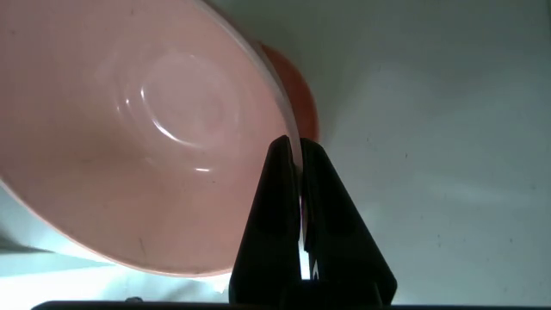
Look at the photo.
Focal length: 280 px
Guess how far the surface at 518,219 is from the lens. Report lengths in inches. around 7.0in
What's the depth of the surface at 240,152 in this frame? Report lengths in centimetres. around 16.5cm
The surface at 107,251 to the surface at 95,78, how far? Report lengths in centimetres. around 9.9cm
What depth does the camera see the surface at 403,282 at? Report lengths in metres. around 0.180m
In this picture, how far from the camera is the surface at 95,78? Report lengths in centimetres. around 16.0cm
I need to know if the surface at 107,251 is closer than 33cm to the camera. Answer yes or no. yes
